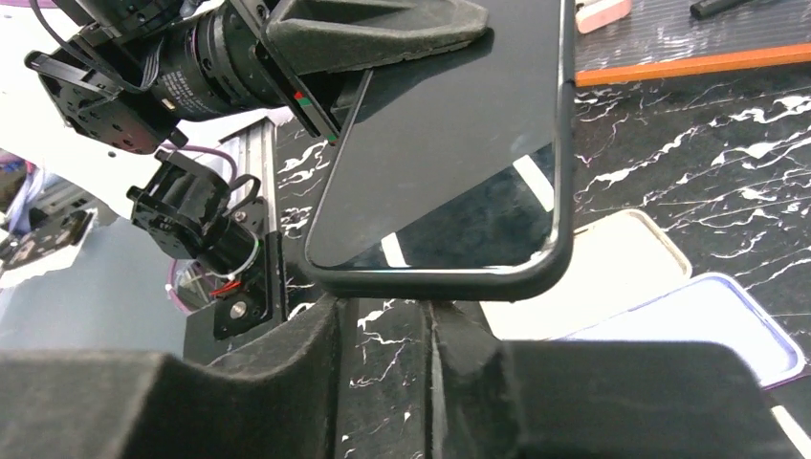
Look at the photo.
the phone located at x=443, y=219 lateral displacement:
right: 1.7 cm
